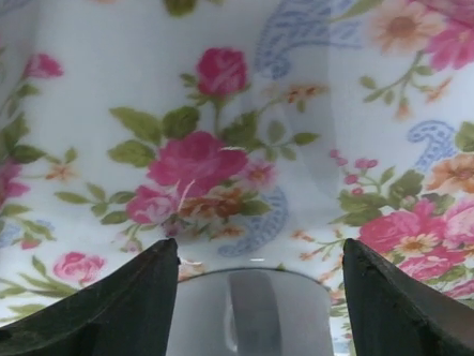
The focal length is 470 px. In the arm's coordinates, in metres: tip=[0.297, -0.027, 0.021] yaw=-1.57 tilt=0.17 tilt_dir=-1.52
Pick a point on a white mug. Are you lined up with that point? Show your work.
White mug: pixel (271, 355)
Spot straight below the gripper: (249, 238)
Error right in the picture ≈ 0.002 m
Error up in the picture ≈ -0.021 m
Picture right, in the arm's axes = (cos(yaw), sin(yaw)) = (cos(-1.57), sin(-1.57)) = (0.001, -1.000)
Picture up, in the arm's axes = (-sin(yaw), cos(yaw)) = (1.000, 0.001)
Move = error right × picture right + error up × picture up = 0.002 × (0.001, -1.000) + (-0.021) × (1.000, 0.001) = (-0.021, -0.002) m
New position = tip + move = (0.297, -0.027) + (-0.021, -0.002) = (0.276, -0.029) m
Length of the move = √((-0.021)² + (-0.002)²) = 0.021 m
Lined up (within 0.02 m)? 0.021 ≥ 0.02, so no
